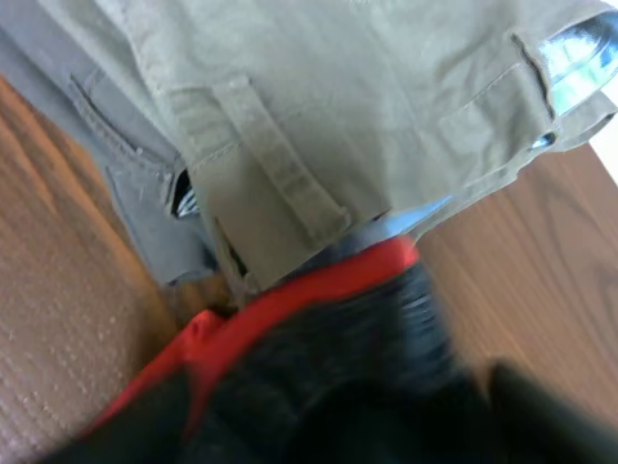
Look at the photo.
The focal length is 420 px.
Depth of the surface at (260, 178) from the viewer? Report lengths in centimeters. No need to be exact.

11 centimeters

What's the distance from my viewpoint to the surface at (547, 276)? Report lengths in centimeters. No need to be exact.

27 centimeters

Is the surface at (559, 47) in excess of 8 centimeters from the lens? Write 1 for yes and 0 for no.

1

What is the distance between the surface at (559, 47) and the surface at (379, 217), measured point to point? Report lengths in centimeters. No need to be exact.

15 centimeters

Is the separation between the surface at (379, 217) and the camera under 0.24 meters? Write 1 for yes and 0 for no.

1

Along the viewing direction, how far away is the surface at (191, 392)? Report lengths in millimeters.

97 millimeters

